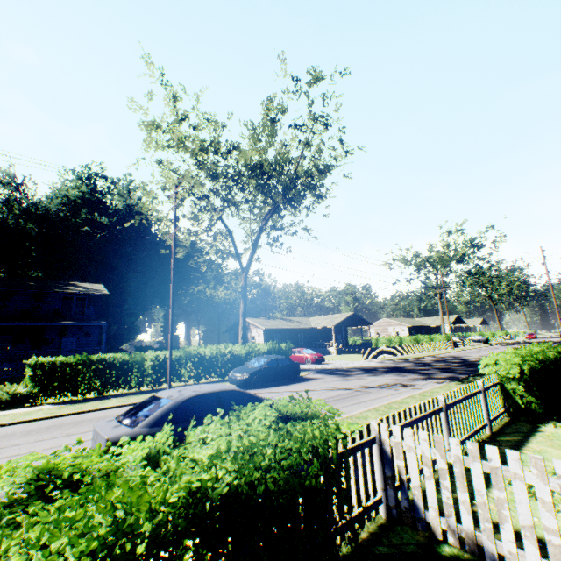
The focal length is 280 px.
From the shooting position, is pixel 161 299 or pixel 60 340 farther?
pixel 161 299

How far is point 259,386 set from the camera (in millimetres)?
16172

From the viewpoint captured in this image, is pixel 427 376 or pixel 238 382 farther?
pixel 427 376

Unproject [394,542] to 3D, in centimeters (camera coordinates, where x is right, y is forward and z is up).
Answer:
(148, 362, -337)

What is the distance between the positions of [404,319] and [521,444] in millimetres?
70130

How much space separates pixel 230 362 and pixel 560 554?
1931 centimetres

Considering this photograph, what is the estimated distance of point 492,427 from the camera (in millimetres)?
7645

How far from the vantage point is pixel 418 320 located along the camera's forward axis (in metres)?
74.7

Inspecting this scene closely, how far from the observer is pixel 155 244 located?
2176 inches

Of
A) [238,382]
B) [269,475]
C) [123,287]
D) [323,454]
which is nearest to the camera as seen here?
[269,475]

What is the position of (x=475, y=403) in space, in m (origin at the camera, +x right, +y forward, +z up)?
(5.02, 7.22, -3.17)

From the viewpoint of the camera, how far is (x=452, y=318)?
6800 centimetres

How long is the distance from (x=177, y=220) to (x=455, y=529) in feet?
55.1

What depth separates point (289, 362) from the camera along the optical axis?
60.0 feet

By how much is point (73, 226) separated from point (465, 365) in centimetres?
6216

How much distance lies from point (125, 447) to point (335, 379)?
16714 mm

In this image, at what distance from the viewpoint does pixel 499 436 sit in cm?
706

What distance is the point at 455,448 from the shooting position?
3.51 meters

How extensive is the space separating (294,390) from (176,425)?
10.2m

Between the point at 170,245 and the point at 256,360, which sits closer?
the point at 256,360

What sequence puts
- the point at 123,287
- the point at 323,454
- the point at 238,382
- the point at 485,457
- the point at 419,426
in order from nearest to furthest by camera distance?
1. the point at 323,454
2. the point at 419,426
3. the point at 485,457
4. the point at 238,382
5. the point at 123,287

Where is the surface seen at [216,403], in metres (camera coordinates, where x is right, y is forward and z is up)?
(-1.39, 6.05, -2.66)

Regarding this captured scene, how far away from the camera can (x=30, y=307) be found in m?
28.5
